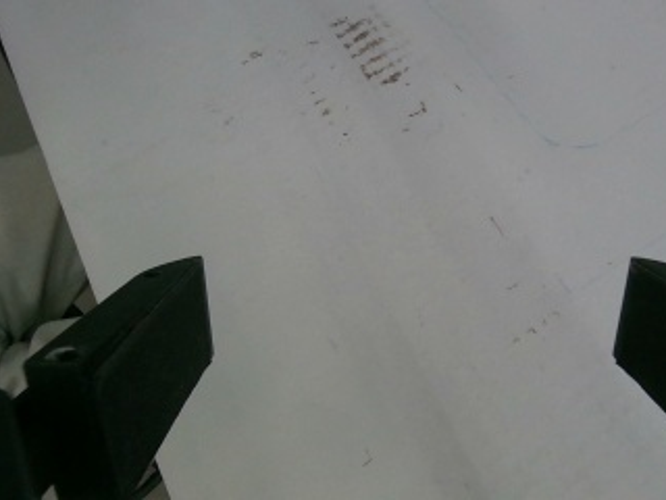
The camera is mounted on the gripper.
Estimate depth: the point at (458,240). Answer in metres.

about 0.275 metres

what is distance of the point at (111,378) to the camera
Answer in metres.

about 0.064 metres

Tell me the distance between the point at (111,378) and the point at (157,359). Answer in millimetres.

about 12 millimetres

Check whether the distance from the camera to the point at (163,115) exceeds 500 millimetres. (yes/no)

no

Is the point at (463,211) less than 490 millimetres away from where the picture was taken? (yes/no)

yes

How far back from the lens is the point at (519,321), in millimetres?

about 255 millimetres

